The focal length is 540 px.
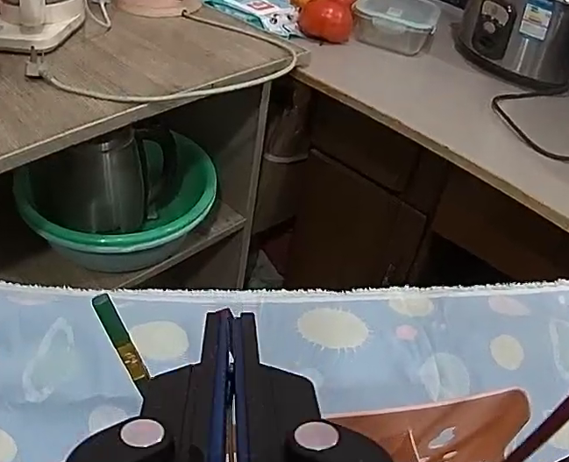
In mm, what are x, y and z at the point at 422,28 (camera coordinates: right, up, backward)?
(242, 341, -859)

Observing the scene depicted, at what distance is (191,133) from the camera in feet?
3.180

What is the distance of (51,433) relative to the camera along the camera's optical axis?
0.345 metres

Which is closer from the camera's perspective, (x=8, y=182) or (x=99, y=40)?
(x=99, y=40)

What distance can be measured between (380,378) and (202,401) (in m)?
0.349

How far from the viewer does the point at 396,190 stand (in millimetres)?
926

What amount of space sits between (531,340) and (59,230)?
2.096 feet

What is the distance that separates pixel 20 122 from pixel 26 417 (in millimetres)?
342

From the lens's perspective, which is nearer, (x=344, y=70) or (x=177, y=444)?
(x=177, y=444)

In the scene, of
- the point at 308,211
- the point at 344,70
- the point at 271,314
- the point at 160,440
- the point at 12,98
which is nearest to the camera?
the point at 160,440

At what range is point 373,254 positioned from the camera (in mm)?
1038

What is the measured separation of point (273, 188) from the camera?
108.6cm

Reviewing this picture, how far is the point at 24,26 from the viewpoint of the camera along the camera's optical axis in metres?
0.675

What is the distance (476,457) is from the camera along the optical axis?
28.1 centimetres

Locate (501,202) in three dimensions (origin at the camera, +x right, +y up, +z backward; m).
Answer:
(0.319, 0.038, -0.748)

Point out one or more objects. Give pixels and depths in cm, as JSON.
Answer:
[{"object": "cloth", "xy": [20, 390], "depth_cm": 35.7}]

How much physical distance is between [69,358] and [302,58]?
0.575 m

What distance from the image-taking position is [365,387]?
0.409 m
